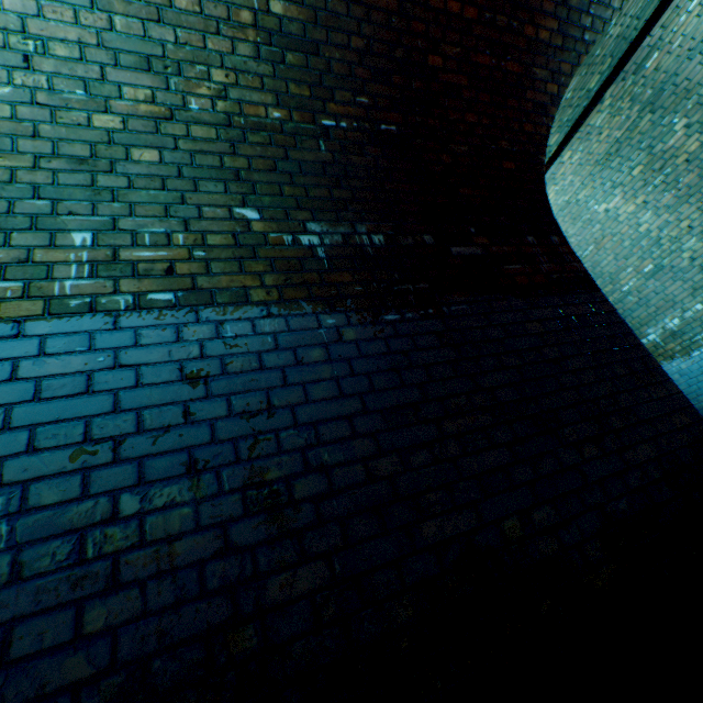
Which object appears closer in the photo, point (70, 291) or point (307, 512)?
point (307, 512)

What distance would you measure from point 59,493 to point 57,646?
0.40m

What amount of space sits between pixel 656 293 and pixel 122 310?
25.1ft

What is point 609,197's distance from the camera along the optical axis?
5.50 metres

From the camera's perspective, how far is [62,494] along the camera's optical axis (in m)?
1.10

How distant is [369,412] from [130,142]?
1.90 meters

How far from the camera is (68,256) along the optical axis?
1542 mm

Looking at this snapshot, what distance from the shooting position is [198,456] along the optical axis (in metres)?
1.27

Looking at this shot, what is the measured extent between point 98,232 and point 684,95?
6586 millimetres

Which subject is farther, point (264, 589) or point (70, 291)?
point (70, 291)

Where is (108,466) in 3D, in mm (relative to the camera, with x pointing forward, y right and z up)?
(1177, -815, -384)

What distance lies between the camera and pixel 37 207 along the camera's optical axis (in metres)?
1.61

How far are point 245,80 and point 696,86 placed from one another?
5.58 meters

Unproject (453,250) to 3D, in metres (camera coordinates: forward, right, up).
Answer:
(2.33, 0.67, 0.67)

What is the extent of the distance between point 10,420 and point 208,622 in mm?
924

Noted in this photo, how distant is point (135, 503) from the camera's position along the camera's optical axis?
1141mm

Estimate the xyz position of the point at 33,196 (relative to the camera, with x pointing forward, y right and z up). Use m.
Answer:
(1.62, -1.47, 0.72)

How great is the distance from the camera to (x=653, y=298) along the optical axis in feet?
19.8

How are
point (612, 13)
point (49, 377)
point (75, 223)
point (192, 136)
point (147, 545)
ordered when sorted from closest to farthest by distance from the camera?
point (147, 545) < point (49, 377) < point (75, 223) < point (192, 136) < point (612, 13)

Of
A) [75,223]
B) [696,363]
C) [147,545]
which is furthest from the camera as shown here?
[696,363]

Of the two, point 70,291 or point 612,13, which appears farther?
point 612,13

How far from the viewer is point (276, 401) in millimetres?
1457

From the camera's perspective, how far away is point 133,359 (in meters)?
1.39
